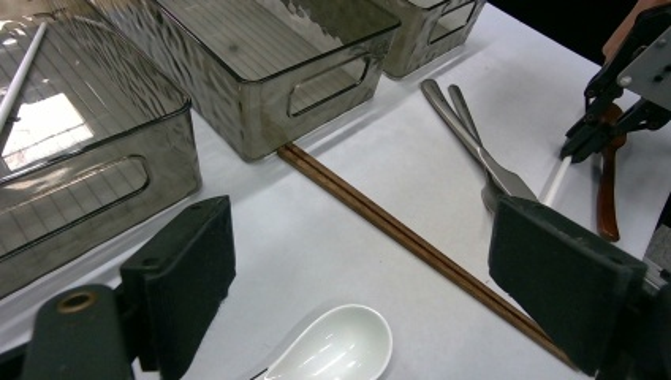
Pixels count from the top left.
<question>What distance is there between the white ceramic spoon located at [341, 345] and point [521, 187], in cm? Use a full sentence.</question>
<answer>Measured point to point, the white ceramic spoon located at [341, 345] and point [521, 187] are 19.3 centimeters apart.</answer>
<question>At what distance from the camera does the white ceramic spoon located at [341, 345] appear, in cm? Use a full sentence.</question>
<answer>The white ceramic spoon located at [341, 345] sits 19.7 centimeters from the camera.</answer>
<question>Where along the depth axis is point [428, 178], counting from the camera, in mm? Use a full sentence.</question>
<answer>Relative to the camera, point [428, 178] sits at a depth of 289 millimeters.</answer>
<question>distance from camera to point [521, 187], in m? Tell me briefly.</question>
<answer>The distance between the lens and point [521, 187] is 0.279 meters.</answer>
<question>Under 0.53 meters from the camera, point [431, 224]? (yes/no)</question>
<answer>yes</answer>
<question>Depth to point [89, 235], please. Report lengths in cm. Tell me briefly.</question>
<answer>Measured from the camera, point [89, 235] is 19.1 centimeters away.</answer>
